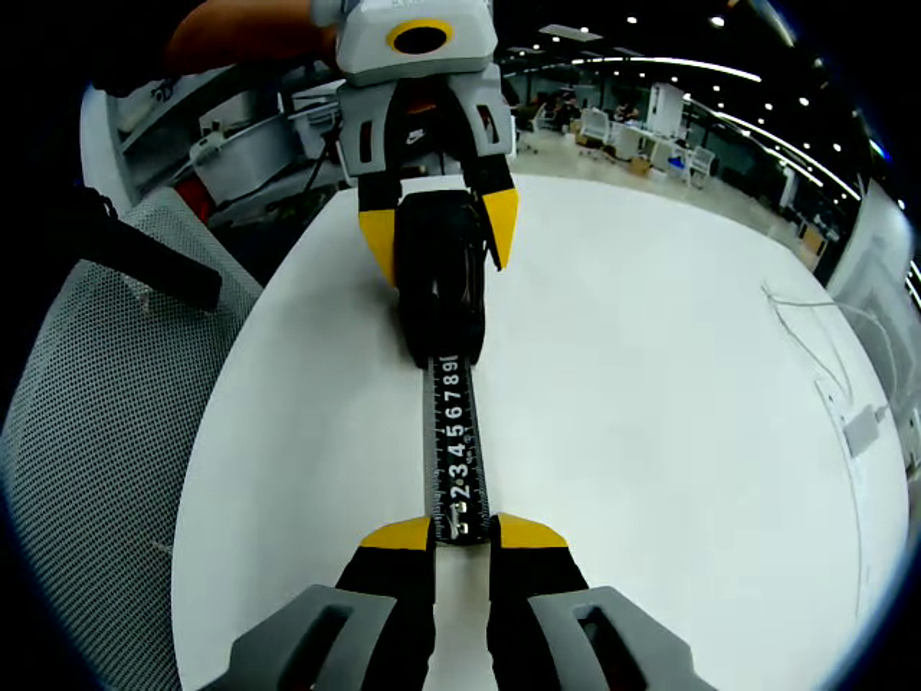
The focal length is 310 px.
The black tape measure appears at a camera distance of 11.9 centimeters.
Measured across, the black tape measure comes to 2.3 centimeters.
